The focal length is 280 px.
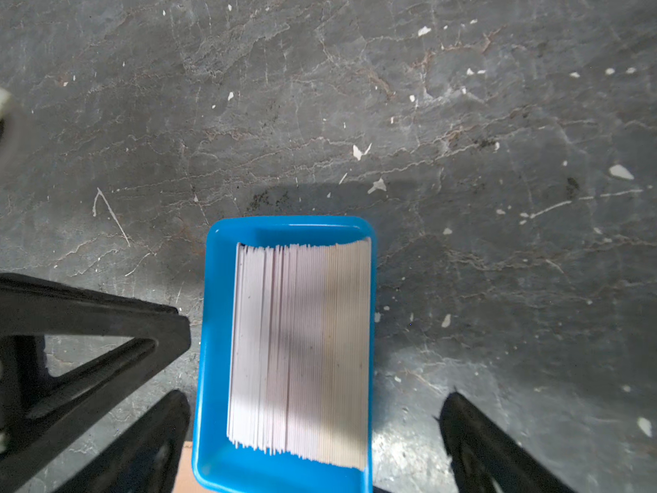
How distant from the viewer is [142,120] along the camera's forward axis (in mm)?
237

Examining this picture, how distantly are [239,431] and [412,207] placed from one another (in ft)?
0.452

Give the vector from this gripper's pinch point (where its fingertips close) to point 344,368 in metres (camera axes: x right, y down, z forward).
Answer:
(0.009, -0.004, 0.019)

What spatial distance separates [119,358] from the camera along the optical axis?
0.116 metres

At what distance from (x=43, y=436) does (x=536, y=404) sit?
206mm

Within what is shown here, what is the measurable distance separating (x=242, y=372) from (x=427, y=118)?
0.162 meters

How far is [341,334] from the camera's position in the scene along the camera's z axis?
0.115 metres

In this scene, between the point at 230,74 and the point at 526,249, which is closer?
the point at 526,249

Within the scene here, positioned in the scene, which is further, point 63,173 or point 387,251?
point 63,173

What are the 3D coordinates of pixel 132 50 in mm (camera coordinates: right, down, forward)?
(-181, -169, 249)

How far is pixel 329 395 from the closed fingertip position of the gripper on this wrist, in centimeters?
2.1

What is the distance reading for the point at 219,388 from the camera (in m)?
0.137

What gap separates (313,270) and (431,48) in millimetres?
145

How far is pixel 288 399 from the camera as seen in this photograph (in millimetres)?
118

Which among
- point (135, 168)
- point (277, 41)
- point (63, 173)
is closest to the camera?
point (277, 41)

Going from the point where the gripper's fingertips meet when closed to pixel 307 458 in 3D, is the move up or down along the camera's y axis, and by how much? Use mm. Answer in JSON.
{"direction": "down", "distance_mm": 32}

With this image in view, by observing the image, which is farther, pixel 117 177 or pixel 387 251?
pixel 117 177

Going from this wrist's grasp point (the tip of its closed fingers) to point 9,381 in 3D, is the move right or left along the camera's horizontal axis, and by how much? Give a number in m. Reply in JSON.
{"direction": "left", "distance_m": 0.102}

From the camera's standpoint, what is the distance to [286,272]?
0.123 meters

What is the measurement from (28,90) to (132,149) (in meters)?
0.197

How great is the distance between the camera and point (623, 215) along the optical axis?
0.439 feet

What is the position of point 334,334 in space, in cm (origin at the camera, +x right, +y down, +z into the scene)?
(0.2, 3.5, 11.6)

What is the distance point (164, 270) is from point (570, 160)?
268 mm

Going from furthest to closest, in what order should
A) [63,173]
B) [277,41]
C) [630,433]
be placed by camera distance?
1. [63,173]
2. [277,41]
3. [630,433]

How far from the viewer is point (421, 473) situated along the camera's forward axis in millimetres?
149

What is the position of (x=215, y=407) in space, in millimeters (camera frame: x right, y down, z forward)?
(-57, 75, 136)

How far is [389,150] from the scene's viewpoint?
0.556 feet
